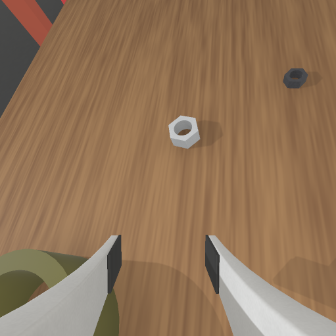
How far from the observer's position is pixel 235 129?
0.199m

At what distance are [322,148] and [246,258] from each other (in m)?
0.104

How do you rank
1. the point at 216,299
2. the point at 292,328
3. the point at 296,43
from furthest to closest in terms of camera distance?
the point at 296,43 > the point at 216,299 > the point at 292,328

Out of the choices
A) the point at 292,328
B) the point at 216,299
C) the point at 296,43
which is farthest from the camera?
the point at 296,43

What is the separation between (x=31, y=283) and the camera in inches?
6.78

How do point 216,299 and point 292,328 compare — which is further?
point 216,299

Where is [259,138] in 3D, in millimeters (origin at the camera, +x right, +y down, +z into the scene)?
(79, -26, 189)

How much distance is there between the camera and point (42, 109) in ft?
0.959

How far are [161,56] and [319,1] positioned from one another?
182 mm

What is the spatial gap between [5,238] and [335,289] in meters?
0.273

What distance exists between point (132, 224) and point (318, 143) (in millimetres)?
163

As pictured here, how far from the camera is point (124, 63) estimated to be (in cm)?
28.8

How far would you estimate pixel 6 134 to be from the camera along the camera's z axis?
28.9cm

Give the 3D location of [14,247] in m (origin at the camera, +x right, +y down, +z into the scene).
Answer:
(-0.147, 0.076, 0.206)

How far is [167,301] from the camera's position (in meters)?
0.153

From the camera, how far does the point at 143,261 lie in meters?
0.169

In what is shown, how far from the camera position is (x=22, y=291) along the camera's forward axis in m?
0.171

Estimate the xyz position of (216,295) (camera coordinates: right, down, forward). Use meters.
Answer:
(0.033, 0.085, 0.147)

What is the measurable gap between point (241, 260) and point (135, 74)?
0.775 ft

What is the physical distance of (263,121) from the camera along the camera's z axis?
19.5 centimetres

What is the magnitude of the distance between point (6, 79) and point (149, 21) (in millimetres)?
2624

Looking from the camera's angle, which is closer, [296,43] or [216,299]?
[216,299]
